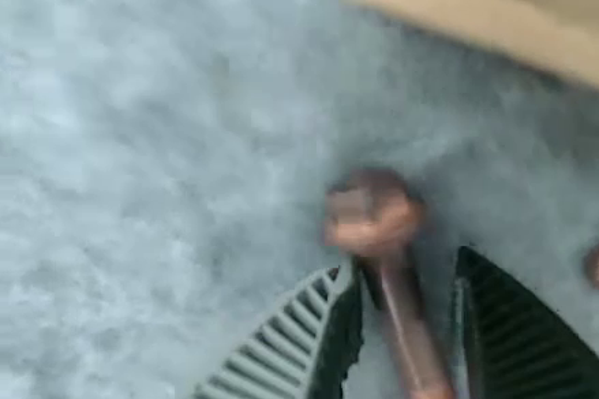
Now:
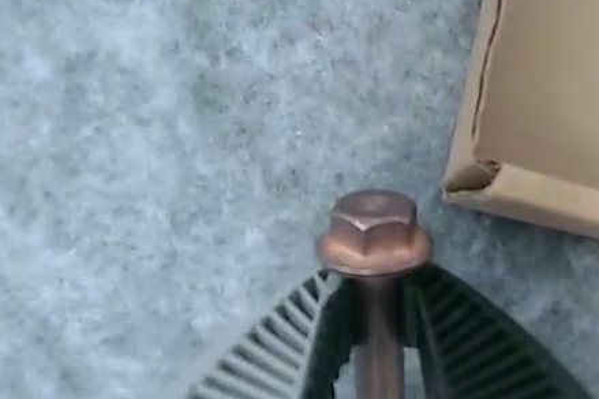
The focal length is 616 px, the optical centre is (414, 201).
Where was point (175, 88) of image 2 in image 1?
out of view
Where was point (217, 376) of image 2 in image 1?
on the gripper
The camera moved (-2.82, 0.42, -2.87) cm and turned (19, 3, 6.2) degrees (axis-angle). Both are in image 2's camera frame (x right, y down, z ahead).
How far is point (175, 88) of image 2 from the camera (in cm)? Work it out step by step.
Same point in image 1: out of view, so can't triangulate
Depth by eye ≈ 16.2 cm
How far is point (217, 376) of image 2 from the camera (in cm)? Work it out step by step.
Same point in image 1: it moves with the camera, so can't triangulate
Depth by eye ≈ 9.3 cm
